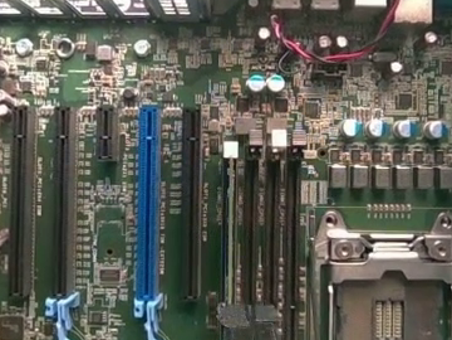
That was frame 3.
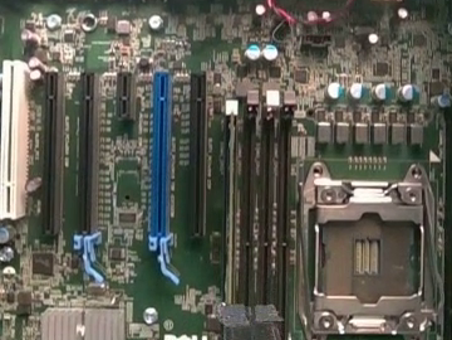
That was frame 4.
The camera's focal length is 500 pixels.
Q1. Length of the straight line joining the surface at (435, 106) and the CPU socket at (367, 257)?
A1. approx. 9.4 cm

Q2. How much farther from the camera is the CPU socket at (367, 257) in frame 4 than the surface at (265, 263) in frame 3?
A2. 4.0 cm

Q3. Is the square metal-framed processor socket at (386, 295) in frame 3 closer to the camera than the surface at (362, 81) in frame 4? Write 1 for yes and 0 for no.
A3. 1

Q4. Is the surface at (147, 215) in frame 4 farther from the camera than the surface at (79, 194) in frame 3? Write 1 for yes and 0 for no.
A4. 1

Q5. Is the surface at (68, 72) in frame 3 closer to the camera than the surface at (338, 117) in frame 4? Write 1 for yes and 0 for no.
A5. 1

